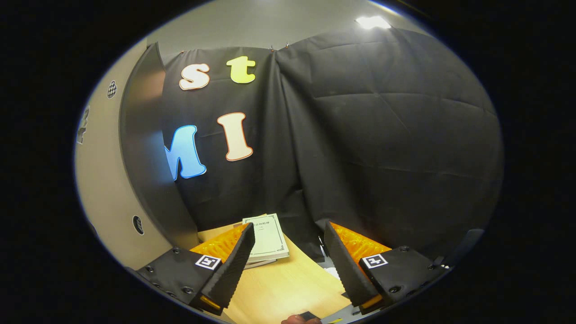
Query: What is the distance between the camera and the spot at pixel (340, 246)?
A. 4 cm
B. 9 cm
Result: B. 9 cm
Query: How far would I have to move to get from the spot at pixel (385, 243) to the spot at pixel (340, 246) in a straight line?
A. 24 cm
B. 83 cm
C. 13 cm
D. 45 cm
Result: B. 83 cm
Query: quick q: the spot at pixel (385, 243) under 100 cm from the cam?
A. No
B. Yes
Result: B. Yes
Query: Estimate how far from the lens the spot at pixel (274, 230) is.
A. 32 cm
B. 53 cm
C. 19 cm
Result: B. 53 cm
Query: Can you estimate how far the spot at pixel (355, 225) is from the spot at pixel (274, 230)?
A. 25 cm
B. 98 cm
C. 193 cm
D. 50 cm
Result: D. 50 cm
